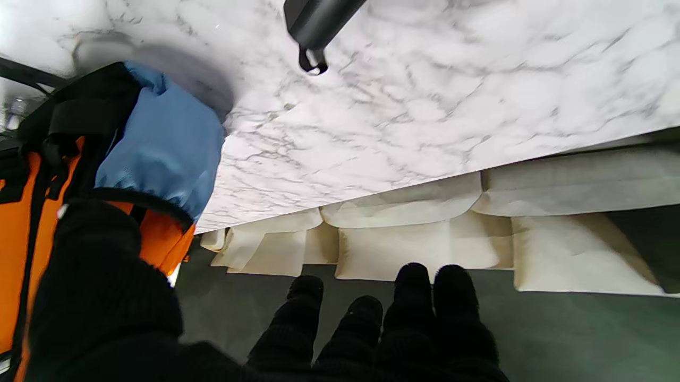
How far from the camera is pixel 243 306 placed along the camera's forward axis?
0.923 m

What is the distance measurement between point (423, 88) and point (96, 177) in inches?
10.96

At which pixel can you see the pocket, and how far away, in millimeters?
[160,154], 231 millimeters

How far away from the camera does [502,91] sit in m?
0.268

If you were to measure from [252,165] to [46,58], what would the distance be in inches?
9.45

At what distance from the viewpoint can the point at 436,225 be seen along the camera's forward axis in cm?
68.3

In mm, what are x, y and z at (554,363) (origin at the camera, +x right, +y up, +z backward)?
(389, -283, -504)

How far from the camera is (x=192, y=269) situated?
114.8 cm

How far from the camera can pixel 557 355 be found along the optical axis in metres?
0.505

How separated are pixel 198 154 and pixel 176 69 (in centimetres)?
7.5

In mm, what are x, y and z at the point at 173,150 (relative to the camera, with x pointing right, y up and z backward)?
(-132, 43, -239)

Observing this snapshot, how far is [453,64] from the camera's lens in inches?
9.38

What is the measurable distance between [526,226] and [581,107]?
346 mm

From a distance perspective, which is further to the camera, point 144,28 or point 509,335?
point 509,335

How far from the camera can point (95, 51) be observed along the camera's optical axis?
23.3 cm

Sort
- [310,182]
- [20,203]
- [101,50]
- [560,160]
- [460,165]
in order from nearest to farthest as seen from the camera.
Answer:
[101,50] → [20,203] → [460,165] → [310,182] → [560,160]

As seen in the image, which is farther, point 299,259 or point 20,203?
point 299,259

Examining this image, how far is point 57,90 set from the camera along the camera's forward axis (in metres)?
0.276
